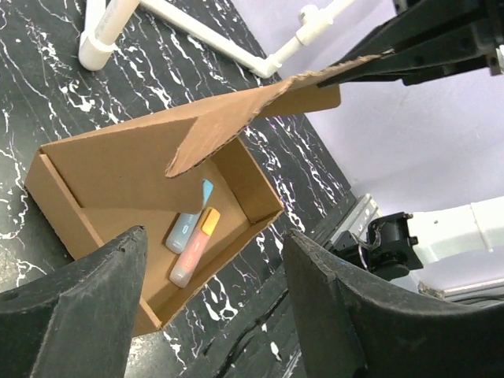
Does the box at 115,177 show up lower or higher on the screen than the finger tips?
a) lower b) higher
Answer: b) higher
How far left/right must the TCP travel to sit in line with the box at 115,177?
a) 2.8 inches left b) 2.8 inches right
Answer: a) 2.8 inches left
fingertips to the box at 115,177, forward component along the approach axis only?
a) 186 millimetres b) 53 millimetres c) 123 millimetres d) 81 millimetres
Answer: d) 81 millimetres
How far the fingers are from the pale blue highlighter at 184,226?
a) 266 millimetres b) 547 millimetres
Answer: a) 266 millimetres
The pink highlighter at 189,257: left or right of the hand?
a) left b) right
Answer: a) left
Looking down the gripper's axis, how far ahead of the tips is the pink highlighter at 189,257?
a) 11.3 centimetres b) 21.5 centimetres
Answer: a) 11.3 centimetres
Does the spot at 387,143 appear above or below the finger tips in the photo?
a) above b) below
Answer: a) above
